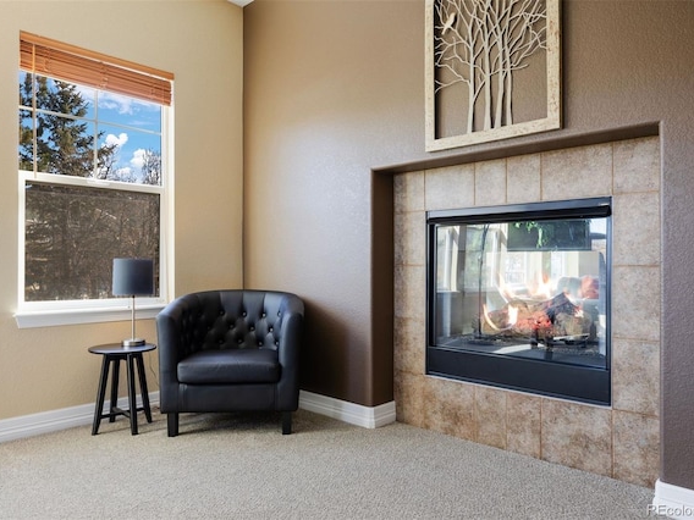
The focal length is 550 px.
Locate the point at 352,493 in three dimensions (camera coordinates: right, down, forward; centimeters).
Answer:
(2, 106, 251)

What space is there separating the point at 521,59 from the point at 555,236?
37.1 inches

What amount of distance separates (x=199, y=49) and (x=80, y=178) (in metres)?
1.35

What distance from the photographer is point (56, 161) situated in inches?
139

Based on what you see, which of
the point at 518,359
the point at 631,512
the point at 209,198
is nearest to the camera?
the point at 631,512

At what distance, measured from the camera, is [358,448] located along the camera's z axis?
10.2 ft

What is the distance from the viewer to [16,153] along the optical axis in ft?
10.7

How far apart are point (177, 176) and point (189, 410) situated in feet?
5.64

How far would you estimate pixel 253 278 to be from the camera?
4324 millimetres

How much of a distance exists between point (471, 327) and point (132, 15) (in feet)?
10.2

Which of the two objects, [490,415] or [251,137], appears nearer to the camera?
[490,415]

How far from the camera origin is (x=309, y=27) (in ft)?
12.8

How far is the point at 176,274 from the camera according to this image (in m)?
4.01

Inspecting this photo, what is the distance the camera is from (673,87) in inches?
93.7

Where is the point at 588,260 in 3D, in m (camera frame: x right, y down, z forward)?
(1.24, 0.00, 2.87)

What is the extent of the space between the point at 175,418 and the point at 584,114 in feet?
9.11

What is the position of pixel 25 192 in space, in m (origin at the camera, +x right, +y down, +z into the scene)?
(-2.00, -0.42, 3.38)

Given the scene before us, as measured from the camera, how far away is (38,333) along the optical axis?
132 inches

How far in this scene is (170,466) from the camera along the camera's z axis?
9.16 feet

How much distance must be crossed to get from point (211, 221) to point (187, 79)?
1.07 meters

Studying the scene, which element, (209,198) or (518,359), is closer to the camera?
(518,359)

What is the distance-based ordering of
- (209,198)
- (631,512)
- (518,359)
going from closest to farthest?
1. (631,512)
2. (518,359)
3. (209,198)

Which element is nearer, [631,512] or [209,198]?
[631,512]
